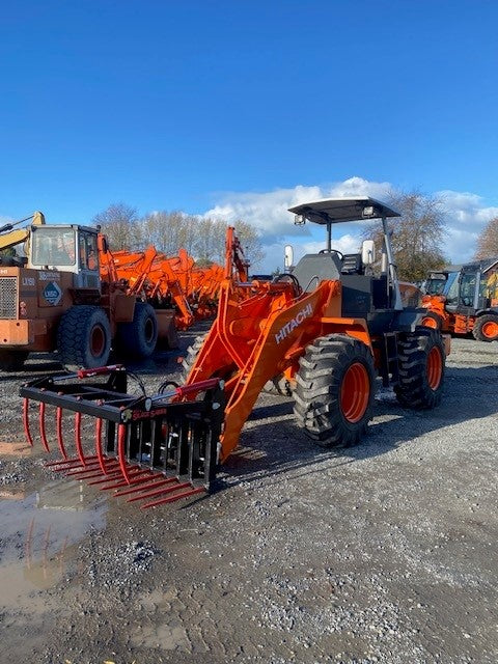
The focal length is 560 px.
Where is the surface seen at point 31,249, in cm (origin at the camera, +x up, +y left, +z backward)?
(155, 408, -1048)

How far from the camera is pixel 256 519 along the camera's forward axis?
13.4 ft

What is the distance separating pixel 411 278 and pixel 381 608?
2801cm

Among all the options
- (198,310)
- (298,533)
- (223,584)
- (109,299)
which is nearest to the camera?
(223,584)

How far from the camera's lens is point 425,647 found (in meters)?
2.73

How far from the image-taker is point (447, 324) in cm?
1839

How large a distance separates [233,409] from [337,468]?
117cm

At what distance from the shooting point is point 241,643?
2.74 metres

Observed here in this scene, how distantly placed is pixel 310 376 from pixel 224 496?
153 cm

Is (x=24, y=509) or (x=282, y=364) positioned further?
(x=282, y=364)

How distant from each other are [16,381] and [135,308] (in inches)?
142

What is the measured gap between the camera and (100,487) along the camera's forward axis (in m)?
4.59

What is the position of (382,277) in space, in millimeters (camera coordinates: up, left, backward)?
(735, -1799, -7527)

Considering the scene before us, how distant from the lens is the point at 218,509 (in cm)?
423

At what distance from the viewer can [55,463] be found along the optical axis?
511cm

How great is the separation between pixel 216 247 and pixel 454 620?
40.7m

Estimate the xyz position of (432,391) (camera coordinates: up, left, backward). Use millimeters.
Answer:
(-814, -2499, -7613)

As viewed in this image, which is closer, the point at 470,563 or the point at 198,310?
the point at 470,563

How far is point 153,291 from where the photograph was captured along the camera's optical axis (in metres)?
15.6

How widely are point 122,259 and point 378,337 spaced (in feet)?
30.6

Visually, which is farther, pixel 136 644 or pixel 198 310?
pixel 198 310

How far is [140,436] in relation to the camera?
15.7ft

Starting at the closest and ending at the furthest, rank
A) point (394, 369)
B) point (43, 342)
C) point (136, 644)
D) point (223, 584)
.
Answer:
point (136, 644) < point (223, 584) < point (394, 369) < point (43, 342)
